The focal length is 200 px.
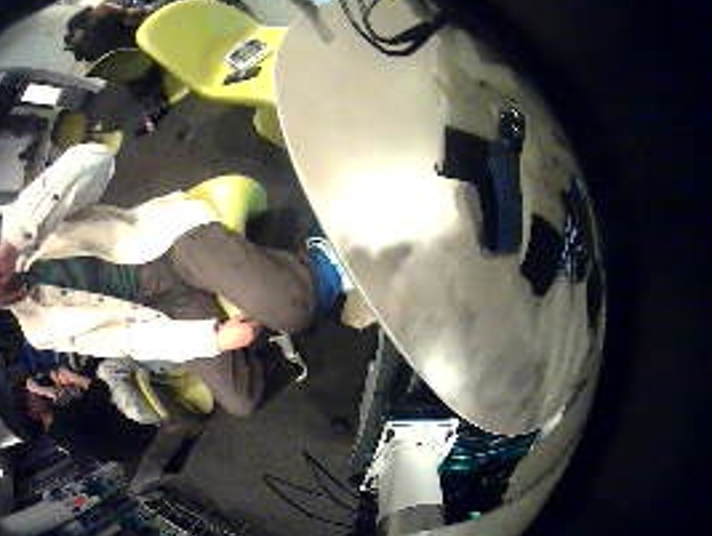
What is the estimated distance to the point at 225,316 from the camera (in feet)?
1.563

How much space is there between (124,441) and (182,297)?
902 millimetres

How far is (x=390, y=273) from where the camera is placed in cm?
21.2

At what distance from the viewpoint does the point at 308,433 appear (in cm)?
97.7

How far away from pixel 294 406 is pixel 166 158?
201.5 cm

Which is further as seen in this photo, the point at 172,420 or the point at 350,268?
the point at 172,420

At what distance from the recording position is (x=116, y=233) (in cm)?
22.0

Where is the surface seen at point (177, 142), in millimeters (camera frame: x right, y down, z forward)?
(-1156, -1048, 971)

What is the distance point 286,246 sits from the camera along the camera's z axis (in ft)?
3.322

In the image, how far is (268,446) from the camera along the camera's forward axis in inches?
37.14

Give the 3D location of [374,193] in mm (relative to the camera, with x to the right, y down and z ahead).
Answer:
(22, -75, 213)

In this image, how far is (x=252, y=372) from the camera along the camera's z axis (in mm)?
426

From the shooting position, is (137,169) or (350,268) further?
(137,169)

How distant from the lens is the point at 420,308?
213 millimetres

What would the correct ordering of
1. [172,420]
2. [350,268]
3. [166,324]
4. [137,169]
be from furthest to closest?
1. [137,169]
2. [172,420]
3. [166,324]
4. [350,268]

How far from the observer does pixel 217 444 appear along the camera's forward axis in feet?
2.980

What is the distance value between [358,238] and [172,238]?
0.456 m

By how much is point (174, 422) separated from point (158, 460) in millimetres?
229

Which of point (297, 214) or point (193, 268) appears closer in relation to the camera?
point (193, 268)

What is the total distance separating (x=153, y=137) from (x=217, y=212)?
160.8cm

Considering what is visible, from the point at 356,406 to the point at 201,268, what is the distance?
3.519ft

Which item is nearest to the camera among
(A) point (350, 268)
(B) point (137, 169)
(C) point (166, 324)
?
(A) point (350, 268)

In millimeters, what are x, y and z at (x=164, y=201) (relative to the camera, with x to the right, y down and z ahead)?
(-496, -222, 373)
